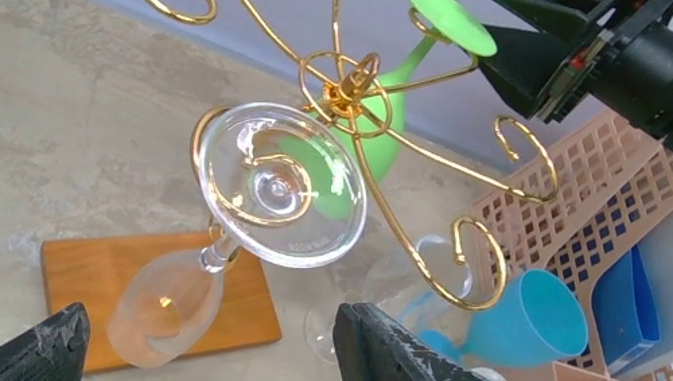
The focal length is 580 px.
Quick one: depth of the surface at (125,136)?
About 23.8 in.
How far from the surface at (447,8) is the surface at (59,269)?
Somewhere around 14.6 in.
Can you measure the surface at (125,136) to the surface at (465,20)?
Looks like 14.8 in.
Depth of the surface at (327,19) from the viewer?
It's 29.6 in away.
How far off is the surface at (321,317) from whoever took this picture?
The camera is 24.4 in from the surface at (321,317).
